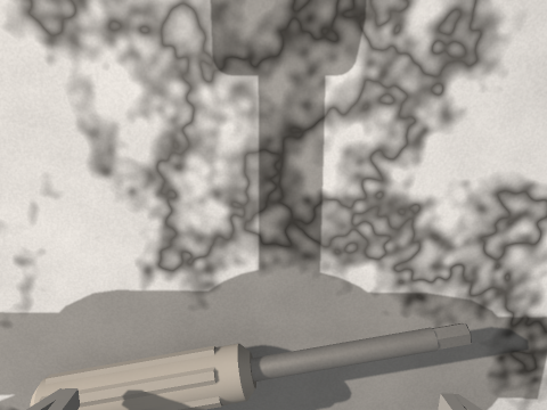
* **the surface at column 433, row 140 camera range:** 12.9 cm.
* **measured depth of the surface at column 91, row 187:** 13.0 cm.
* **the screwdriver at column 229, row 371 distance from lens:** 13.0 cm.
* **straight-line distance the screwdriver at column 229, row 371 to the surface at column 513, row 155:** 10.1 cm.
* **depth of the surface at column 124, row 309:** 14.1 cm.
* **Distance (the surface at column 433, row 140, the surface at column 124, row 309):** 10.5 cm.
